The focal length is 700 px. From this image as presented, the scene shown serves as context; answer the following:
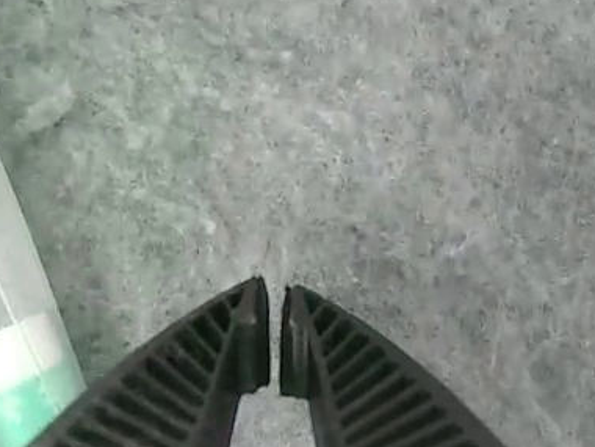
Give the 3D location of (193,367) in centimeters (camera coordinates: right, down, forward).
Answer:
(-1.6, 2.2, 11.0)

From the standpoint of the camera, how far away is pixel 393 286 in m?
0.193

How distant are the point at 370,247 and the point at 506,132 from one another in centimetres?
5.4

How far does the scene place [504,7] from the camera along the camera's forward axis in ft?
0.674

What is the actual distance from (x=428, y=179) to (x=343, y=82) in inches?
1.43

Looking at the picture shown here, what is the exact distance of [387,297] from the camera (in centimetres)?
19.3

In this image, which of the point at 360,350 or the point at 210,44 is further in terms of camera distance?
the point at 210,44

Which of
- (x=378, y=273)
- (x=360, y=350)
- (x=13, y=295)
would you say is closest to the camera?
(x=360, y=350)

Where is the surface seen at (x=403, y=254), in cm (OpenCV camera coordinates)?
(2.9, 0.9, 19.4)

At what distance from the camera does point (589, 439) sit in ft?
0.658

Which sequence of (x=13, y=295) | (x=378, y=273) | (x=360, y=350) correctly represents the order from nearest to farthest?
(x=360, y=350), (x=13, y=295), (x=378, y=273)

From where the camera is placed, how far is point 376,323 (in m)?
0.192

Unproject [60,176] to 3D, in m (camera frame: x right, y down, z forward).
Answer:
(-0.059, -0.012, 0.179)

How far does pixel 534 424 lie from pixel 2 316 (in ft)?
0.467

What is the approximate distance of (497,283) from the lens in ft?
0.653

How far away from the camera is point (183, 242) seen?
0.184 m

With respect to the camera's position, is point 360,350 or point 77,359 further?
point 77,359

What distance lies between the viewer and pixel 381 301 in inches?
7.57

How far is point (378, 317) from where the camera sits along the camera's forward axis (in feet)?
0.630

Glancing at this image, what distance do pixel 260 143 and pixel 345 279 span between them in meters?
0.043

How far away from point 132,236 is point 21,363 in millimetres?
38

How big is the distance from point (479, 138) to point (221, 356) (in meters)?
0.118
